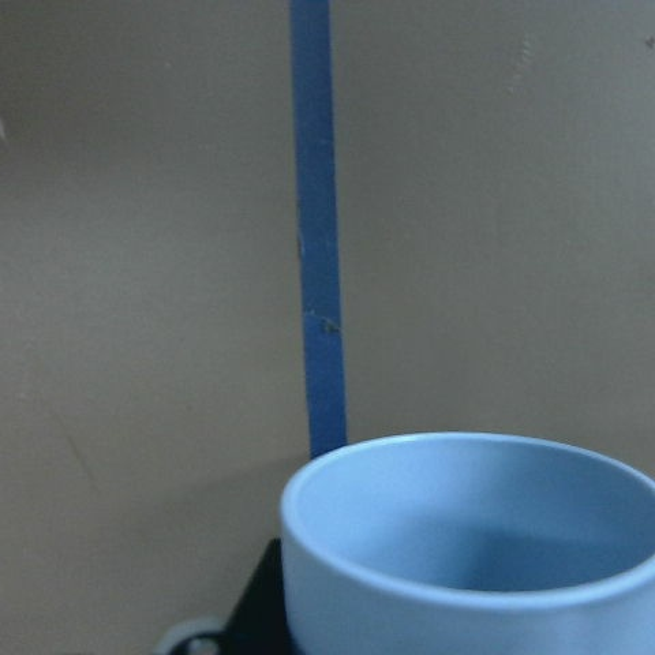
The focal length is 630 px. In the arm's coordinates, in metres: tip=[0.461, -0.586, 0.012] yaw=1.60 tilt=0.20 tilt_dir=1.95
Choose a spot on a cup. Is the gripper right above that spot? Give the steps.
Cup: pixel (437, 542)
Spot straight below the gripper: (464, 557)
Offset right in the image ≈ -0.008 m
Offset up in the image ≈ 0.008 m
Image right, in the arm's axes = (cos(yaw), sin(yaw)) = (cos(1.60), sin(1.60)) = (-0.029, 1.000)
Image up, in the arm's axes = (-sin(yaw), cos(yaw)) = (-1.000, -0.029)
Move = offset right × image right + offset up × image up = -0.008 × (-0.029, 1.000) + 0.008 × (-1.000, -0.029) = (-0.008, -0.008) m
Target = tip + move = (0.461, -0.586) + (-0.008, -0.008) = (0.453, -0.594) m
Distance to move = √((-0.008)² + (-0.008)²) = 0.011 m
Lined up (within 0.02 m)? 0.011 < 0.02, so yes
